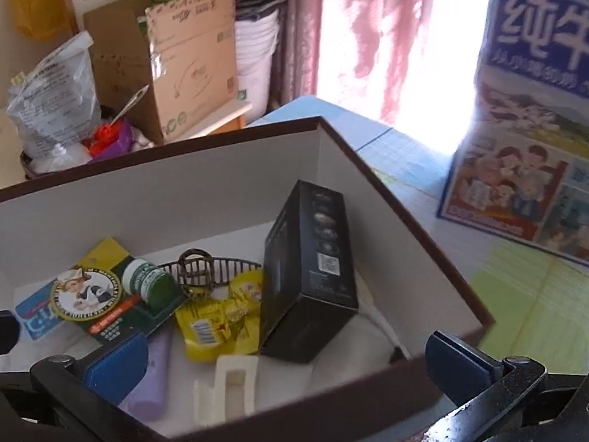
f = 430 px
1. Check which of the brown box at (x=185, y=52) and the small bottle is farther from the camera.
brown box
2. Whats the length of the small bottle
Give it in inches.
1.8
